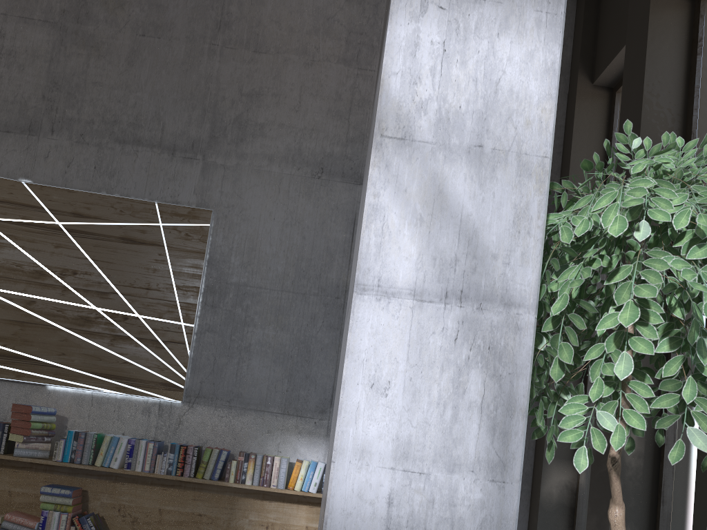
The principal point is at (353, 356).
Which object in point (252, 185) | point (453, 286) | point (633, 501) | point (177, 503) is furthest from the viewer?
point (252, 185)

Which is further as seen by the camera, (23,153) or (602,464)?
(23,153)

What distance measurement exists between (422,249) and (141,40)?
4.63 m

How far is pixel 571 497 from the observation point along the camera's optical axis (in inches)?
178

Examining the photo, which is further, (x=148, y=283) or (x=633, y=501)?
(x=148, y=283)

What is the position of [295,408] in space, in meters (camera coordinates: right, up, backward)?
(-0.44, -0.41, -4.65)

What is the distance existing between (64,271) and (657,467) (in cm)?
431

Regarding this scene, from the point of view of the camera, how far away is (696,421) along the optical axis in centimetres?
127

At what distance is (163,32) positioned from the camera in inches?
193

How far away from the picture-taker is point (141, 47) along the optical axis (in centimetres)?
488

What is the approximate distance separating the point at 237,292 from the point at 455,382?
3.64 m

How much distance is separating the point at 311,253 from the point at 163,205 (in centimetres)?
121

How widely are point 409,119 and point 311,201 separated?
357 cm

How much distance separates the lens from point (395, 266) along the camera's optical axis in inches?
52.0

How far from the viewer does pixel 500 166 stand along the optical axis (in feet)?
4.45

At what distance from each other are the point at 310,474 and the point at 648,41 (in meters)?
3.57

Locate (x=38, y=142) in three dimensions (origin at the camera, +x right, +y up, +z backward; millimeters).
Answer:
(-2472, 1676, -4748)

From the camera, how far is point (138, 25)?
489cm

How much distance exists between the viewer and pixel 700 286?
1158 millimetres

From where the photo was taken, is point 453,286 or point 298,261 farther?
point 298,261

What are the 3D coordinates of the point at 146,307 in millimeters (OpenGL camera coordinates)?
(-1584, 373, -4637)

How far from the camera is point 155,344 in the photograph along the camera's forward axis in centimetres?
461

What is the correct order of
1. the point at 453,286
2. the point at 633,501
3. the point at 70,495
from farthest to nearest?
1. the point at 70,495
2. the point at 633,501
3. the point at 453,286
